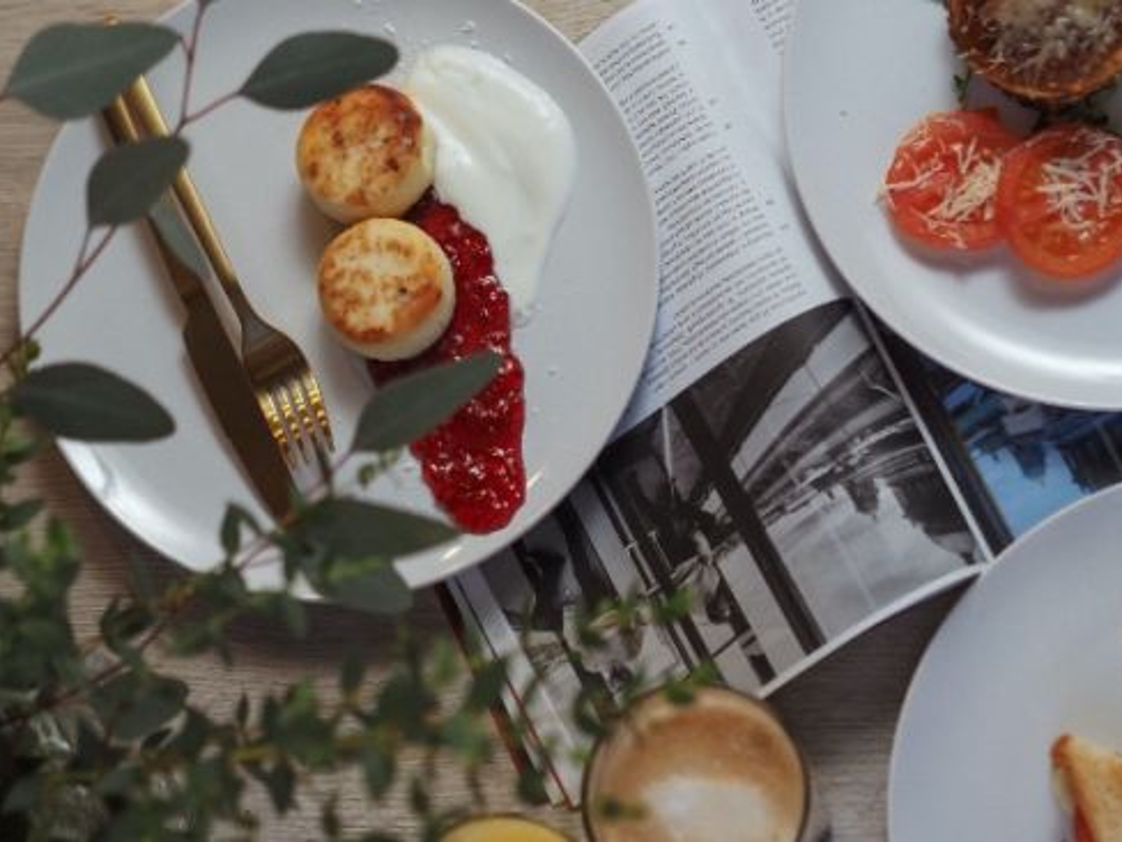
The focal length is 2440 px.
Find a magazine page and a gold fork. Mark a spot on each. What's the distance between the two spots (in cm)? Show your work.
Magazine page: at (729, 532), depth ≈ 105.1 cm
Gold fork: at (258, 334), depth ≈ 104.3 cm
Offset in the image plane ≈ 21.8 cm
Depth offset = 105.1 − 104.3 = 0.8 cm
Straight-line distance = √(offset in the image plane² + depth offset²) = √(21.8² + 0.8²) = 21.8 cm
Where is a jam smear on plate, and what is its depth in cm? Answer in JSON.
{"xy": [497, 410], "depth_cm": 103.9}
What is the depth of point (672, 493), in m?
1.056
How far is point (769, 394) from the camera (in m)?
1.048
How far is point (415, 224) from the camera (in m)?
1.057
